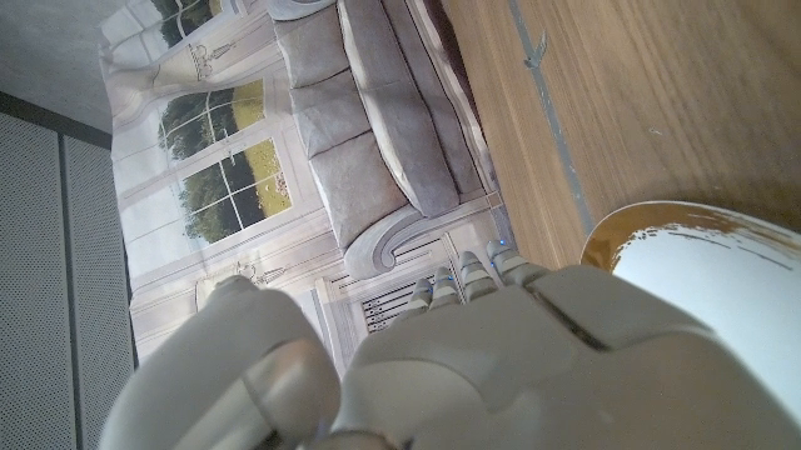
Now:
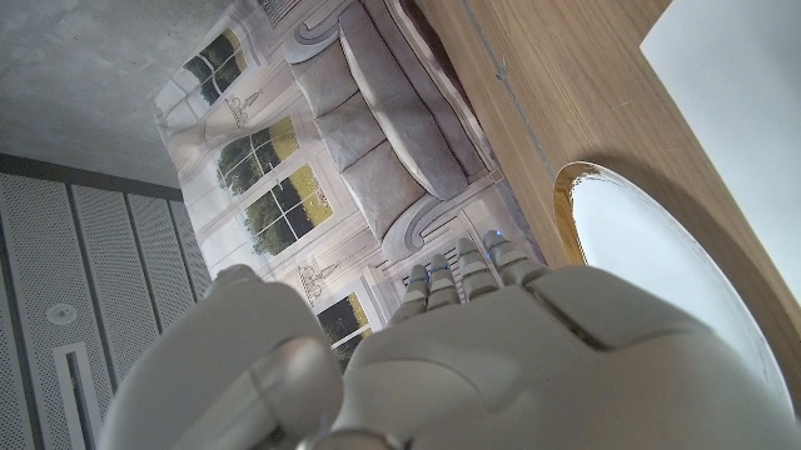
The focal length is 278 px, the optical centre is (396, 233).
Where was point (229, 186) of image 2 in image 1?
[170, 148]
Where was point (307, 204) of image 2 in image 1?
[261, 188]
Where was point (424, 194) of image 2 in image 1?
[406, 204]
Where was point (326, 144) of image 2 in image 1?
[297, 121]
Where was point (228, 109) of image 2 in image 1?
[190, 56]
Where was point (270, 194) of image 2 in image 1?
[218, 167]
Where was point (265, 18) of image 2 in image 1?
out of view
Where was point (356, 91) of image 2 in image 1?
[345, 68]
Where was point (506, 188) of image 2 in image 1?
[503, 216]
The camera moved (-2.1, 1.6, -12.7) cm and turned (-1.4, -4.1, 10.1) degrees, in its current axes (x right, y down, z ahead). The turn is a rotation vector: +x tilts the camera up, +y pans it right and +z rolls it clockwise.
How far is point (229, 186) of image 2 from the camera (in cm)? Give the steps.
Match in image 1: (170, 148)
Lens distortion: small
Corrected for the turn = (170, 148) rotated by (1.4, 4.1, -10.1) degrees = (189, 183)
Disparity in x = 189 − 229 = -40 px
Pixels from centre = 189 − 396 = -207 px
Depth = (focal length × move right − pixels from centre × move ahead) / disparity = (278 × (-2.1) − (-207) × (-12.7)) / (-40) = (-583.8 − 2628.9) / (-40) = -3212.7 / (-40) = 80.3 cm
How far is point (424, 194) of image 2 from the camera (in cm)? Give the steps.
Match in image 1: (406, 204)
Lens distortion: small
Corrected for the turn = (406, 204) rotated by (1.4, 4.1, -10.1) degrees = (420, 194)
Disparity in x = 420 − 424 = -4 px, too small to triangulate
Depth by eye ≈ 68.5 cm
